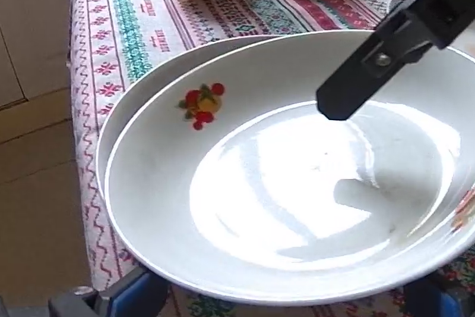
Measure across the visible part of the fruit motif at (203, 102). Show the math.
True size ≈ 2.6 cm
Endpoints: (186, 120), (222, 84)
Apparent size = sqrt((222 - 186)^2 + (120 - 84)^2) = 51 px
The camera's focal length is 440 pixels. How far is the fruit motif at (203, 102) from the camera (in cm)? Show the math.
Distance = focal length * true size / apparent size = 440 * 2.6 / 51 = 22.4 cm
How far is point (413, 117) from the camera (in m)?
0.195
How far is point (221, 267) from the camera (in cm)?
14.5
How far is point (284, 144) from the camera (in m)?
0.205
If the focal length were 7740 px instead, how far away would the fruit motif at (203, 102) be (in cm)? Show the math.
Distance = focal length * true size / apparent size = 7740 * 2.6 / 51 = 394.6 cm
